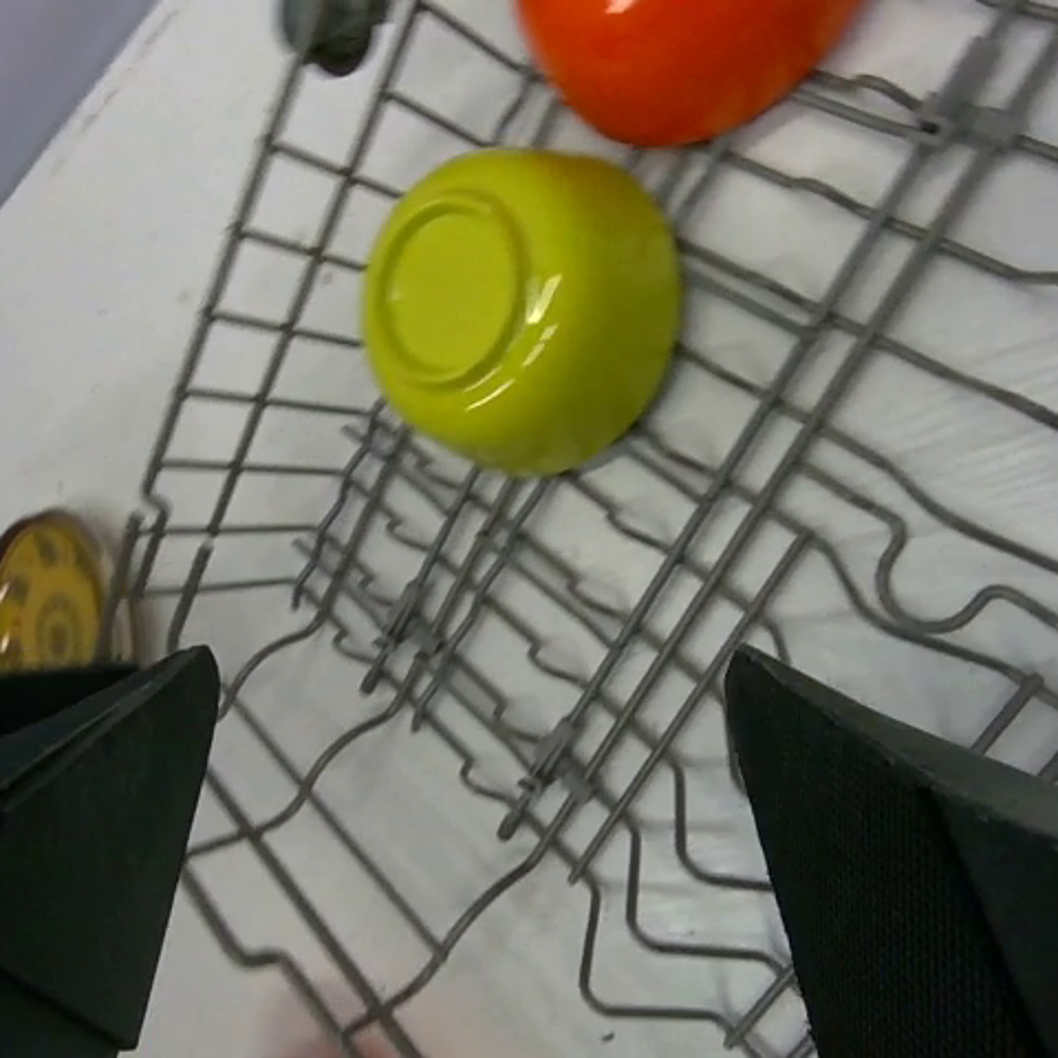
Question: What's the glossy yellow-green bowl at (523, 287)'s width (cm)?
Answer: Best guess: 10.1cm.

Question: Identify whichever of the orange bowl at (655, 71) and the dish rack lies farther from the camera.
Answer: Probably the dish rack.

